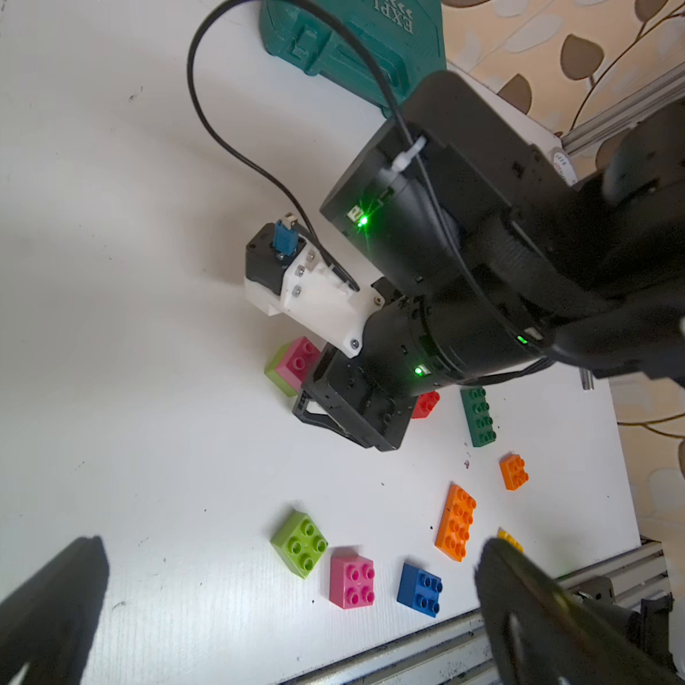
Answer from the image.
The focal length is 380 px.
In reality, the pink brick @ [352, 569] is 36 mm wide.
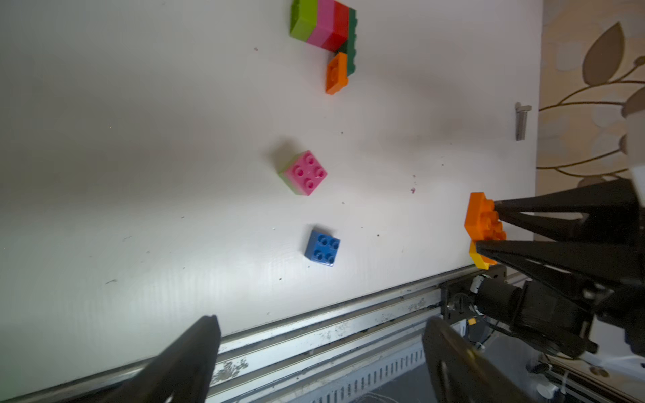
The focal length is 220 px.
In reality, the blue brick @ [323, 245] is 35 mm wide.
